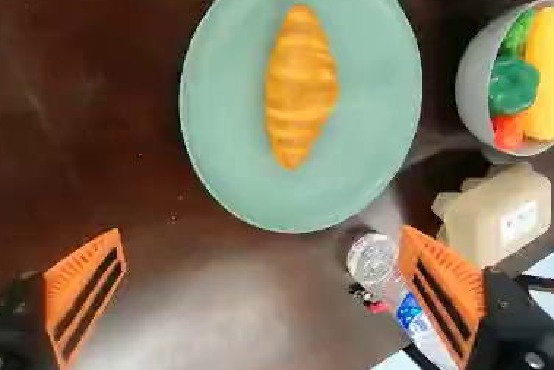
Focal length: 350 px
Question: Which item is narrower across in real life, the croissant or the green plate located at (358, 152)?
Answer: the croissant

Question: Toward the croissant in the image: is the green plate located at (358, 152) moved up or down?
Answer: up

